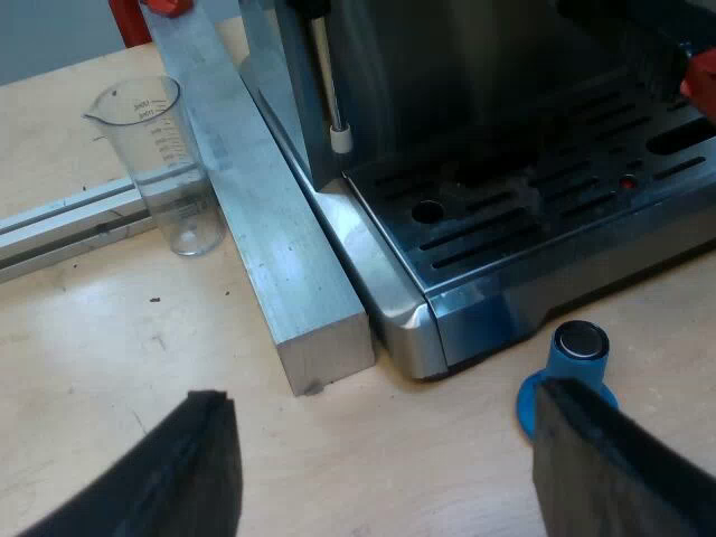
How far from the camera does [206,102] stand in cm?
50.0

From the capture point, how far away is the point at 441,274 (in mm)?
359

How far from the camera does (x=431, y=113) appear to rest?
42.5 centimetres

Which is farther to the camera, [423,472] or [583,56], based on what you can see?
[583,56]

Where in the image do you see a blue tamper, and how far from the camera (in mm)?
(573,369), 308 mm

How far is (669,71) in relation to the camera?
24.2 centimetres

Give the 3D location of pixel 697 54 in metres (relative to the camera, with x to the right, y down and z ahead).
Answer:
(0.110, -0.077, 0.228)

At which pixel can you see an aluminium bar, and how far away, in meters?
(263, 213), 0.415 meters

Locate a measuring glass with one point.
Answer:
(168, 157)

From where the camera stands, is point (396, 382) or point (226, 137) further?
point (226, 137)

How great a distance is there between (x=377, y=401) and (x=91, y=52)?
0.635m

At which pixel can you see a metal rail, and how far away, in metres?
(67, 218), 0.468 metres

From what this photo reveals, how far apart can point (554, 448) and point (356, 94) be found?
318 millimetres

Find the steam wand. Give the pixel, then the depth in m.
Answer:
(332,101), 0.383 m

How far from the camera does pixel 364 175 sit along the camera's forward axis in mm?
423

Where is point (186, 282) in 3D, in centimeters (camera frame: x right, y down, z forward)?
(-12.1, -0.2, 45.5)

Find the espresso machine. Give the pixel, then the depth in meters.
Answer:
(503, 145), 0.424 meters

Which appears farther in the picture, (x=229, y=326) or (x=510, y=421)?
(x=229, y=326)

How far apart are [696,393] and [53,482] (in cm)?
34.5

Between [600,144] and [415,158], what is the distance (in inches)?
4.38

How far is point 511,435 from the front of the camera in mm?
355

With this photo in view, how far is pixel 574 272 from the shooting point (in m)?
0.369

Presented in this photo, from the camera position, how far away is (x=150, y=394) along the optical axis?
0.398m
